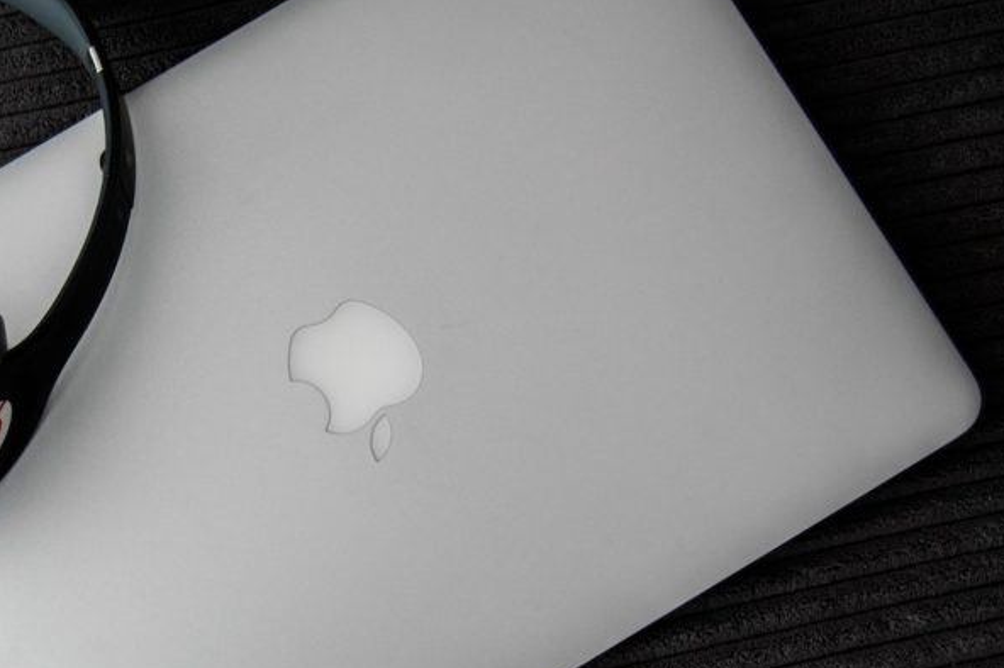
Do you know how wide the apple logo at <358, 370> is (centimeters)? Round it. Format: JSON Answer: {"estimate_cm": 4}
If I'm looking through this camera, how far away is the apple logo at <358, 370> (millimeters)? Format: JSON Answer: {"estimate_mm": 660}
